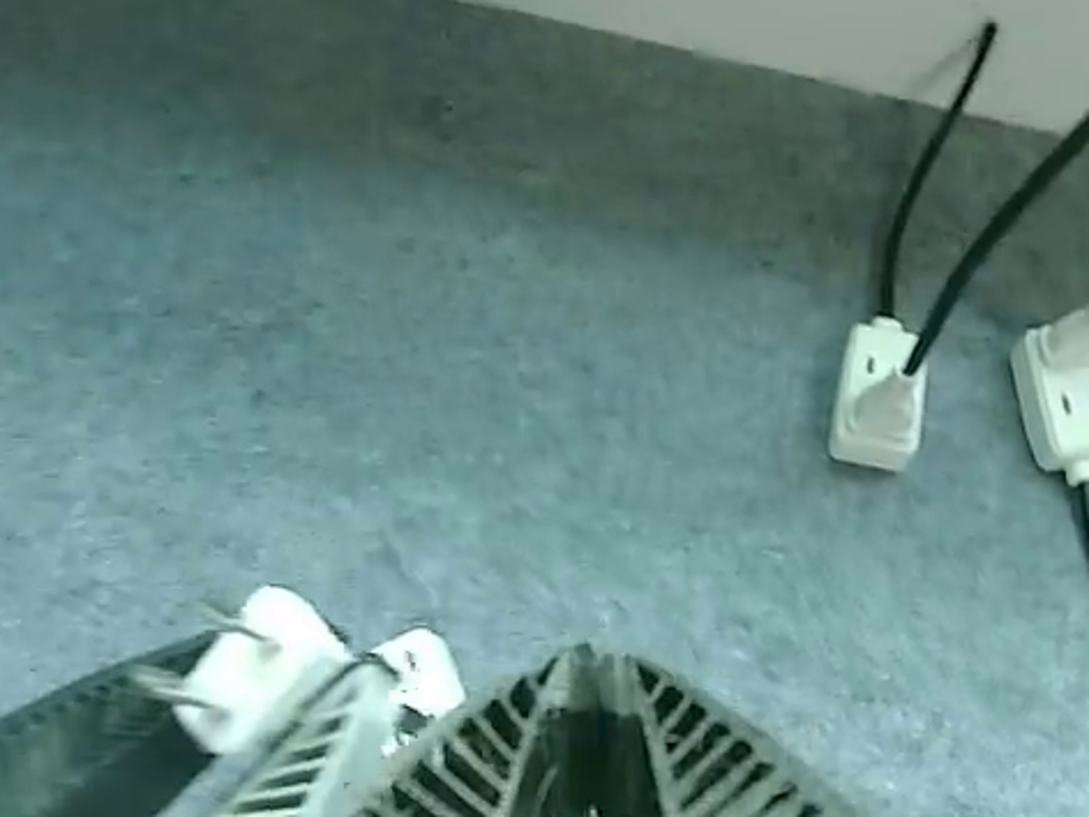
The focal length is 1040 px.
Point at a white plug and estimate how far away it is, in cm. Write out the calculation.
Position in the image: (882, 400)
Edges: (870, 465), (894, 321)
Apparent span = sqrt((894 - 870)^2 + (465 - 321)^2) = 146 px
Physical span: about 5.2 cm
Distance from the camera = focal length * physical span / apparent span = 1040 * 5.2 / 146 = 37.0 cm
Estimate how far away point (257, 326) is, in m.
0.387
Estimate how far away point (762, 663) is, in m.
0.348
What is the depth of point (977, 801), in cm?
33.5
